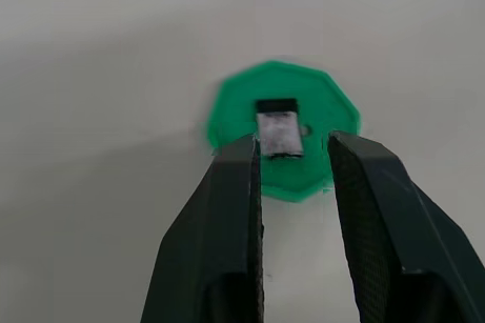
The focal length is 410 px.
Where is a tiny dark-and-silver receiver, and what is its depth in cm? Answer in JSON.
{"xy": [279, 132], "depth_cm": 12.7}
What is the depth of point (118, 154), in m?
0.132
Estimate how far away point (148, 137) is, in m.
0.136
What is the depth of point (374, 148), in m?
0.081
